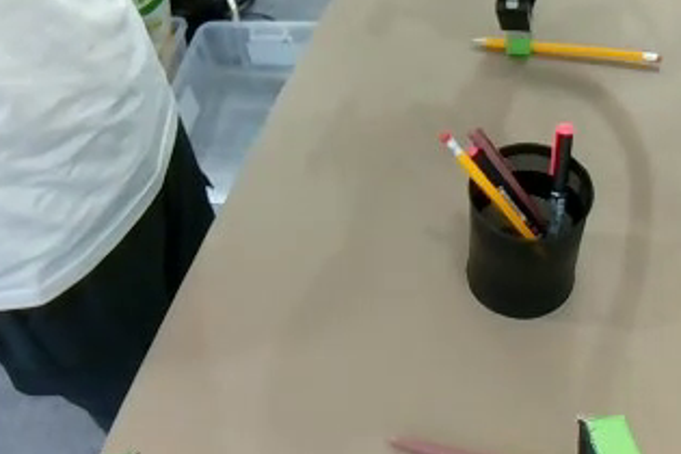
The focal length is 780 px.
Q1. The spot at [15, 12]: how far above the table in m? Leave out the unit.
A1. 0.177

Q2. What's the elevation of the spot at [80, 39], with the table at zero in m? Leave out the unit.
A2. 0.113

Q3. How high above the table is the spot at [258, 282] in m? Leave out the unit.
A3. 0.000

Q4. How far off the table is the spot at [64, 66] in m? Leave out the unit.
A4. 0.105

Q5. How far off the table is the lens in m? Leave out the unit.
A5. 0.504

